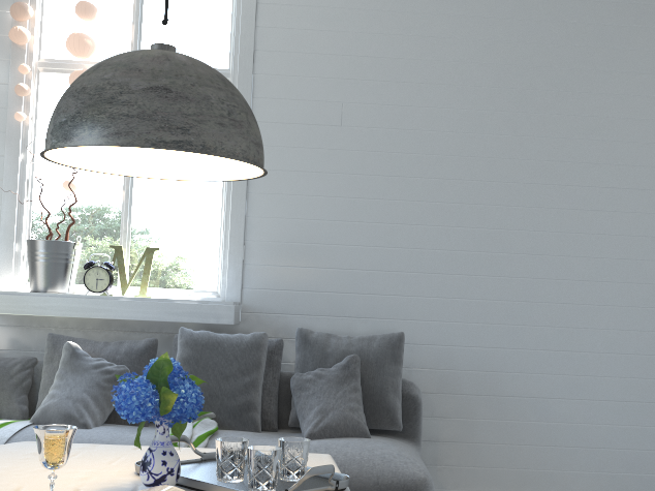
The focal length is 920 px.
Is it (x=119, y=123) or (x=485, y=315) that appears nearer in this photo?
(x=119, y=123)

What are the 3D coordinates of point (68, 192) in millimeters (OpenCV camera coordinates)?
(-1602, -324, 5814)

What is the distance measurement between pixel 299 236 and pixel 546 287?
1.57 metres

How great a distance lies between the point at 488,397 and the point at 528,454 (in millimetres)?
433

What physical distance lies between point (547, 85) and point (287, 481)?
3.85 meters

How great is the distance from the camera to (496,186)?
570 centimetres

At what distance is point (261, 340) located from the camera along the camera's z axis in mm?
5124

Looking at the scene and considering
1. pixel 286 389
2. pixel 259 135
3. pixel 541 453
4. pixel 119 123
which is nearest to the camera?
pixel 119 123

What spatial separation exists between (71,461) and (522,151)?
3712 millimetres

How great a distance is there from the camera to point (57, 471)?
8.77 ft

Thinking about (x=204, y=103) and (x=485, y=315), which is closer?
(x=204, y=103)

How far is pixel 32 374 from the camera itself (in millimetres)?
5265

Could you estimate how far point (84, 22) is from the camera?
5.88 metres

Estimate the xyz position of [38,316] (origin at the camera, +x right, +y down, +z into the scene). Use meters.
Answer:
(-1.76, 0.44, 5.70)

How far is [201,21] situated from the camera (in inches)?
231

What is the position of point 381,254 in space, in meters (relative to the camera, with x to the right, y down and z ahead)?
(0.34, 0.06, 5.68)

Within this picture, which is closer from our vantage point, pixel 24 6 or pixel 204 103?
pixel 204 103

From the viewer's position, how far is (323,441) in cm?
462

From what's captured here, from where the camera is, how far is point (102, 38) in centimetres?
587

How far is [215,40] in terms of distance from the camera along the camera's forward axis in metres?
5.86

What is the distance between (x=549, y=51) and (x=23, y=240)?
348 cm

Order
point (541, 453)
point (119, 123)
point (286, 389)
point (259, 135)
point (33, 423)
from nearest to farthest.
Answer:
point (119, 123) < point (259, 135) < point (33, 423) < point (286, 389) < point (541, 453)

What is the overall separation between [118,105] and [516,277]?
12.5 feet
